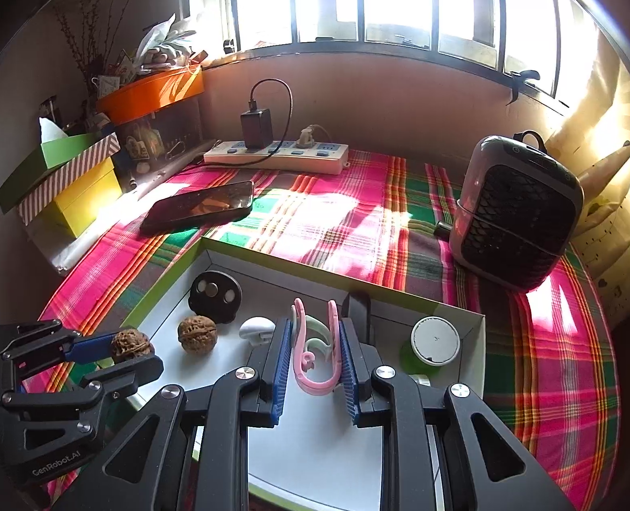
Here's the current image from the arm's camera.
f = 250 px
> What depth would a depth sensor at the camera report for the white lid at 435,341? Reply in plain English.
Maybe 13.3 cm.
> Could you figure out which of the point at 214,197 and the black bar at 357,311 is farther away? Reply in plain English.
Looks like the point at 214,197.
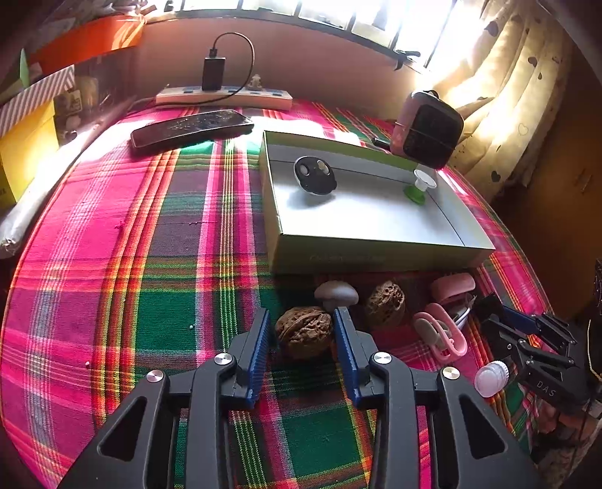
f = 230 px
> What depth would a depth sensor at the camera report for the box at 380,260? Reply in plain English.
Maybe 15.5 cm.
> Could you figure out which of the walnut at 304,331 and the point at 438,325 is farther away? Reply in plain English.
Looks like the point at 438,325.
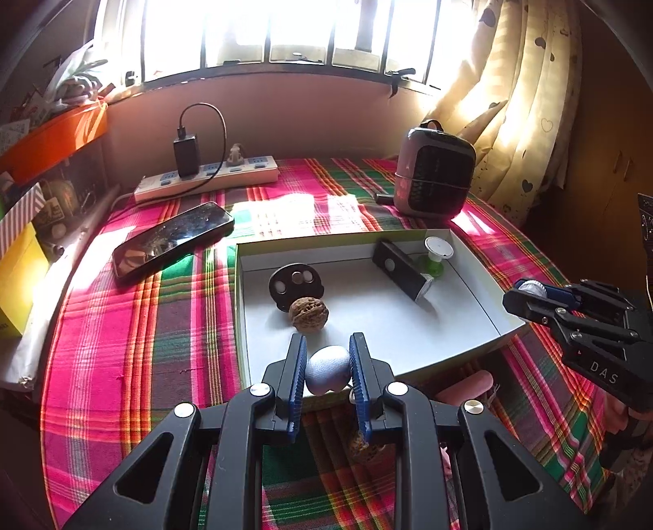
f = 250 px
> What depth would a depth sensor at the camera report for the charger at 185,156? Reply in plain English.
Maybe 32.8 cm.
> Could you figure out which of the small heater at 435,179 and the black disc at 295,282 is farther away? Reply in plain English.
Looks like the small heater.
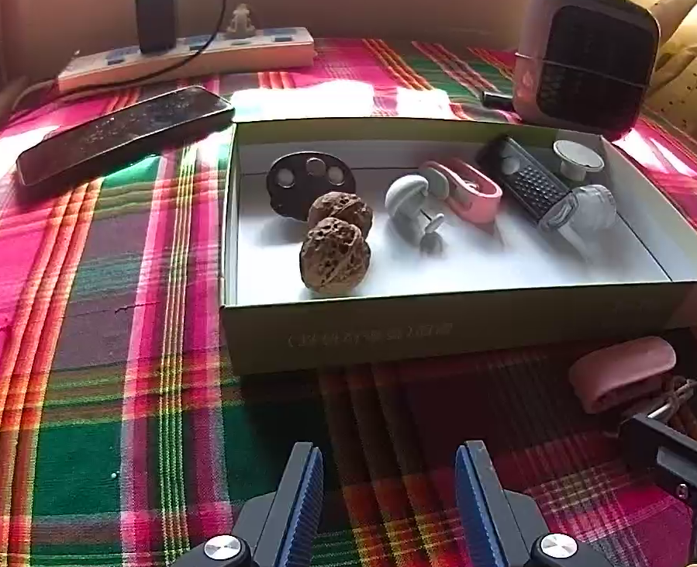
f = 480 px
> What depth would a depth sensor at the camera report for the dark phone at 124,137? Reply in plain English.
Maybe 29.2 cm.
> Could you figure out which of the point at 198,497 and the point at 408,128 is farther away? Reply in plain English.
Looks like the point at 408,128.
